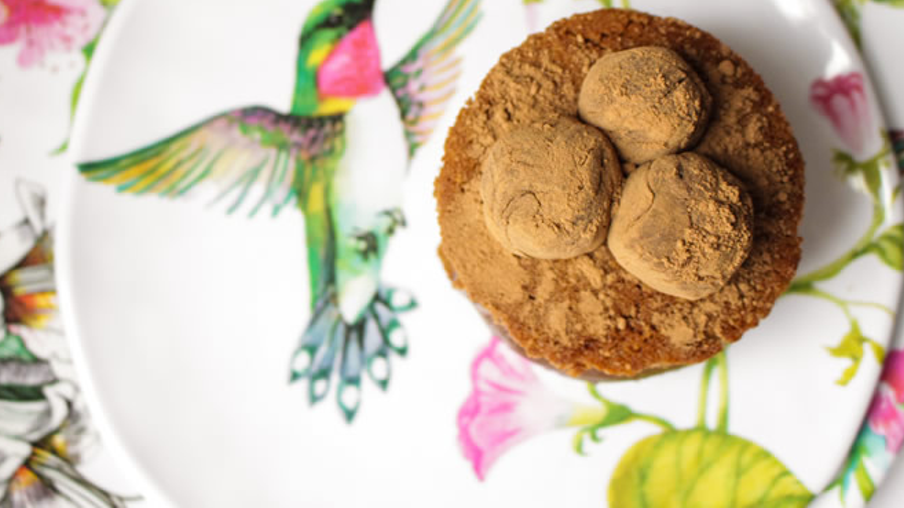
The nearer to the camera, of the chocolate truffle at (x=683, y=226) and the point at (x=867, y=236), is the chocolate truffle at (x=683, y=226).
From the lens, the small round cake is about 23.1 cm away.
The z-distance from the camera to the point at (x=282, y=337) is 29.3 cm.
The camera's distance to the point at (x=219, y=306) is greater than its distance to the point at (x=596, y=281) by 5.2 cm.
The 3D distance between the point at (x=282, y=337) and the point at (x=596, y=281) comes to 9.1 cm.
